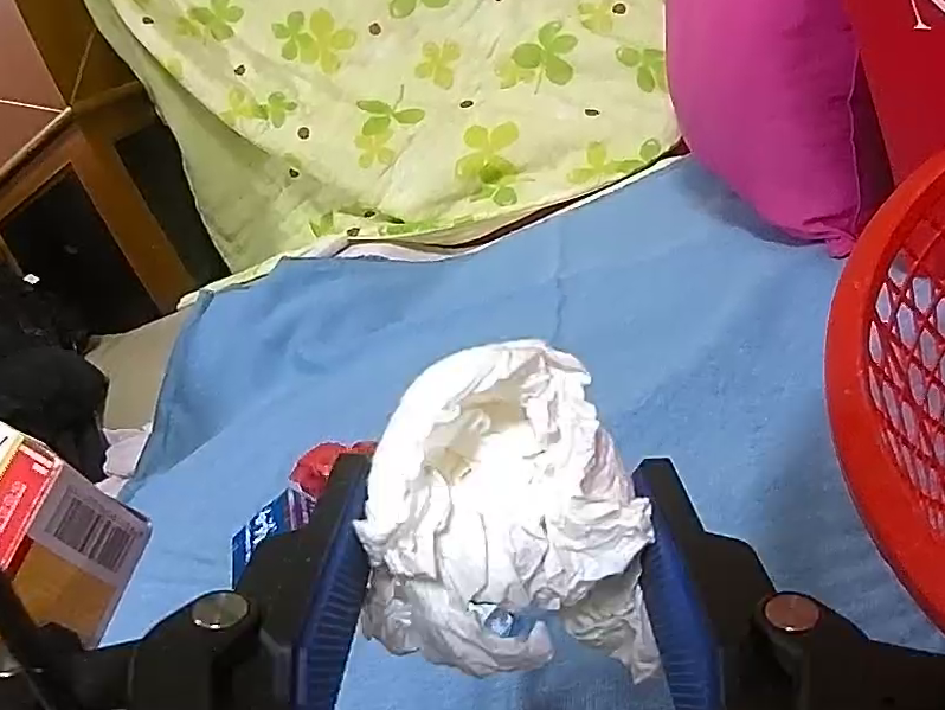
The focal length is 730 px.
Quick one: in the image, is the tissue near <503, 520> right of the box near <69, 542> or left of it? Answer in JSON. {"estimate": "right"}
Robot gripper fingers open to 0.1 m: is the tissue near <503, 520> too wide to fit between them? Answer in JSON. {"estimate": false}
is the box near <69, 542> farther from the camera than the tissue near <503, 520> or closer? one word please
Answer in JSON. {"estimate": "farther"}
